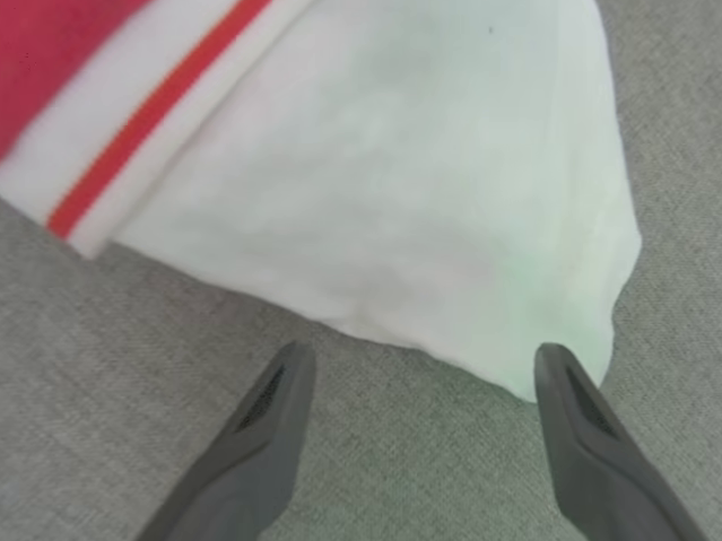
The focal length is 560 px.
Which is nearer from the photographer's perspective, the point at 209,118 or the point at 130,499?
the point at 209,118

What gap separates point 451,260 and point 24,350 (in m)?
0.091

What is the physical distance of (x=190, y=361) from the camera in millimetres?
127

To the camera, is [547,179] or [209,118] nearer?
[209,118]

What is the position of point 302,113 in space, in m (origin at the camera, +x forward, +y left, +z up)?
(0.101, 0.010, 0.028)

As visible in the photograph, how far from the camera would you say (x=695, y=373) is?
6.13 inches

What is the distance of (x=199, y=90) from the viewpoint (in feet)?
0.312

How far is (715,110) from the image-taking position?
0.164 metres

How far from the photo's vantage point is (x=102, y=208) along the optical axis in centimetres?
9.4

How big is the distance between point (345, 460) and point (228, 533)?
0.209 ft

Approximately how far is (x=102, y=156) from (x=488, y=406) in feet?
0.337

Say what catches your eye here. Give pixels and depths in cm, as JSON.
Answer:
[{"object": "sleeve", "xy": [448, 156], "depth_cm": 11.1}]

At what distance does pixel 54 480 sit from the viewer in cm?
12.2

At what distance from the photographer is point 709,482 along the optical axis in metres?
0.156

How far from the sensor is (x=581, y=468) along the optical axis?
0.078 metres

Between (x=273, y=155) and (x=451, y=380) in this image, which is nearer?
(x=273, y=155)

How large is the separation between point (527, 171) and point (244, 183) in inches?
2.29

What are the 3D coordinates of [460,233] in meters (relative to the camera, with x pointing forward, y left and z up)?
(0.117, -0.021, 0.008)
